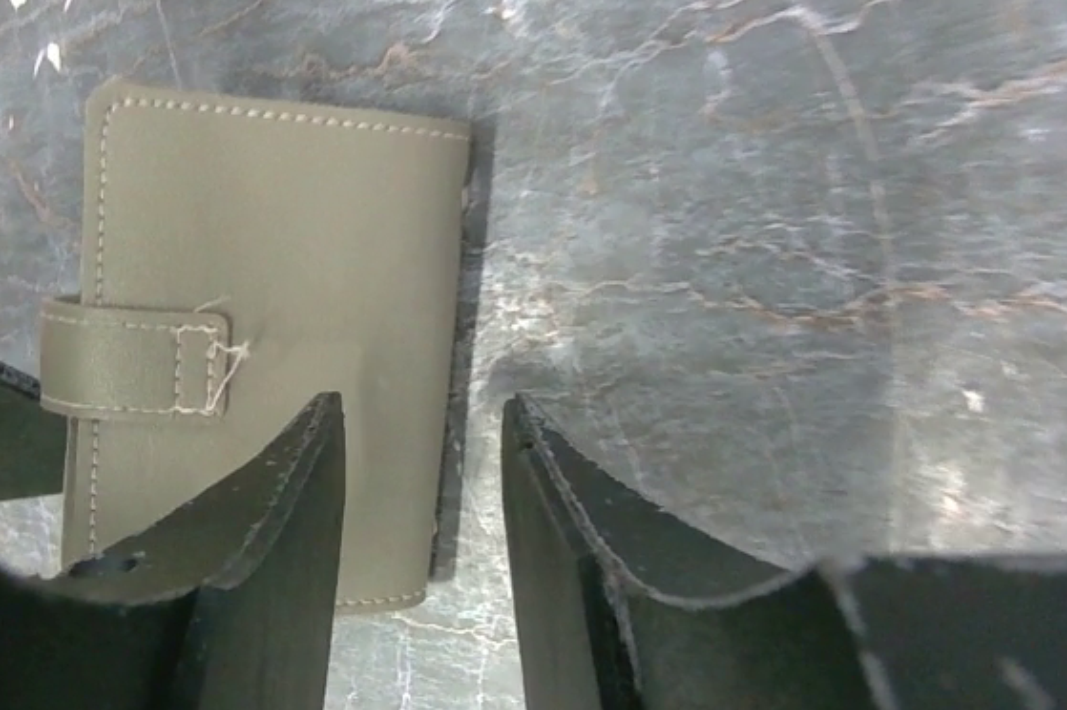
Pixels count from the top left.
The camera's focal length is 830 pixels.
To set a cup down as far from the card holder at (270, 208) as possible, which side of the image should it go on, left or right? Right
Would cropping away the left half of this picture keep the card holder at (270, 208) in view? No
